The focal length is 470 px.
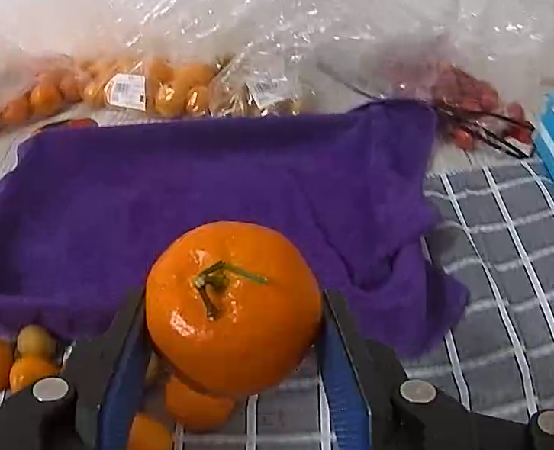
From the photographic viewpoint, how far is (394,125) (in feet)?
1.36

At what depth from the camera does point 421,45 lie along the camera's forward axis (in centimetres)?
38.0

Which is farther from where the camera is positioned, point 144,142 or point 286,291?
point 144,142

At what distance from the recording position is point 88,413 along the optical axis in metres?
0.07

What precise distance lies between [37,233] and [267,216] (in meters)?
0.20

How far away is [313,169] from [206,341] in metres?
0.33

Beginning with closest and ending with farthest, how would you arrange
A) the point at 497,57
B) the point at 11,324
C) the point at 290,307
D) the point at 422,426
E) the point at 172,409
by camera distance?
1. the point at 422,426
2. the point at 290,307
3. the point at 172,409
4. the point at 11,324
5. the point at 497,57

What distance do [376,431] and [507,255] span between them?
305 mm

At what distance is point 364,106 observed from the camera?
43.0 centimetres

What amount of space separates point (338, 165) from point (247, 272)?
1.048 ft

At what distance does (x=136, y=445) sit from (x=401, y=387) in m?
0.20

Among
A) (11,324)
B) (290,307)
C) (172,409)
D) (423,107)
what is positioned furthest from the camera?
(423,107)

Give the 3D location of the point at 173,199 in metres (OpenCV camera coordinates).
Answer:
(-0.088, -0.021, 0.394)

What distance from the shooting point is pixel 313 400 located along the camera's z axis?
26.9 centimetres

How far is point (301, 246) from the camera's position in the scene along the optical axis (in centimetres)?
34.6

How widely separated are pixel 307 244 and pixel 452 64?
0.26 m

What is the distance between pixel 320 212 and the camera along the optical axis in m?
0.37

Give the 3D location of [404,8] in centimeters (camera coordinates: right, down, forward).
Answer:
(10.4, -16.8, 33.3)

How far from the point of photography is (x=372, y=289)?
12.26 inches

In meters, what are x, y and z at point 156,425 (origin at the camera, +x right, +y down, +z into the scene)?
(-0.065, 0.113, 0.241)

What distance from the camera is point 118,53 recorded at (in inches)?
19.16

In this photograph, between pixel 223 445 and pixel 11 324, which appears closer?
pixel 223 445

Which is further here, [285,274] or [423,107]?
[423,107]
